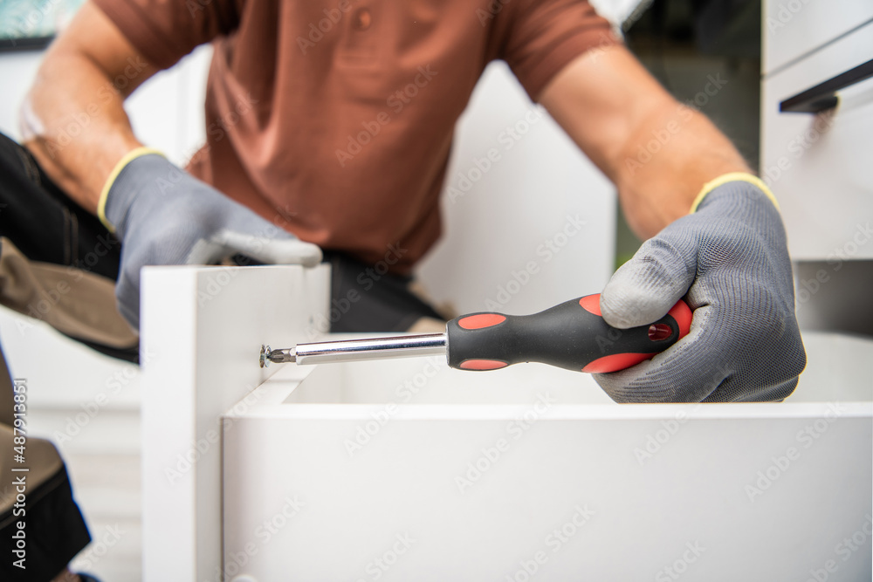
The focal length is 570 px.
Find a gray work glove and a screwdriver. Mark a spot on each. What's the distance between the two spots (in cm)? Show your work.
Gray work glove: pixel (718, 301), depth ~ 29.1 cm
Screwdriver: pixel (515, 339), depth ~ 28.2 cm
Difference in the image plane ~ 10.7 cm
Depth difference = 29.1 - 28.2 = 0.9 cm
Total distance = sqrt(difference in the image plane**2 + depth difference**2) = sqrt(10.7**2 + 0.9**2) = 10.7 cm
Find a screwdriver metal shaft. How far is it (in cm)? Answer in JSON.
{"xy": [356, 349], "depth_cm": 28.5}
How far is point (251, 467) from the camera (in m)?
0.25
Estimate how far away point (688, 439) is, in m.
0.24
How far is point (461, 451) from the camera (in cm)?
24.5
